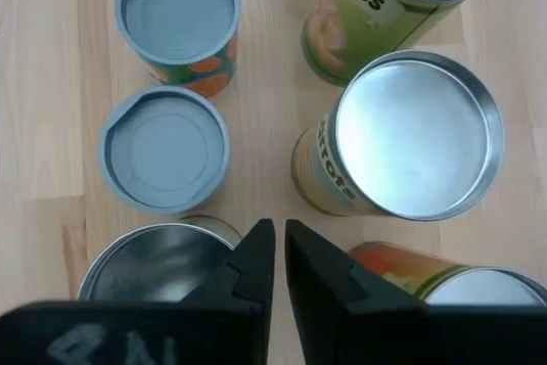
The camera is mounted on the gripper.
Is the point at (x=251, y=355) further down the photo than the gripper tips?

Yes.

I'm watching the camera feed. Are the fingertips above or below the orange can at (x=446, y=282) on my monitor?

Above.

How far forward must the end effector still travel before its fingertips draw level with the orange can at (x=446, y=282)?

About 1.4 cm.

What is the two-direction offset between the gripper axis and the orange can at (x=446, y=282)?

Right 6.8 cm and down 2.9 cm.

